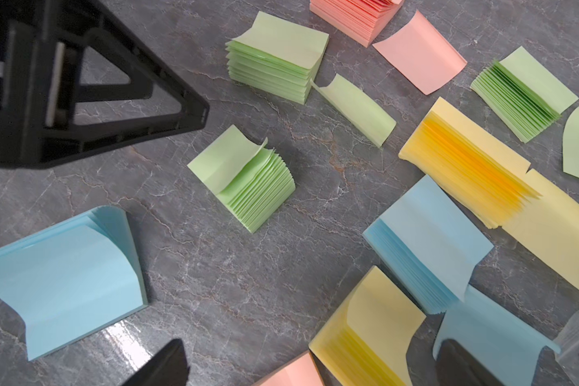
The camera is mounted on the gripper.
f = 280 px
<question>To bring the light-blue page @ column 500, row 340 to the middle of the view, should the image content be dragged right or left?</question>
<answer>left</answer>
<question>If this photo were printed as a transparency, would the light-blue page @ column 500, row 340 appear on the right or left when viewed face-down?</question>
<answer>left</answer>
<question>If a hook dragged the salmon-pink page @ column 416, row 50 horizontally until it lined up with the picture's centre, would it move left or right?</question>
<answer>left</answer>
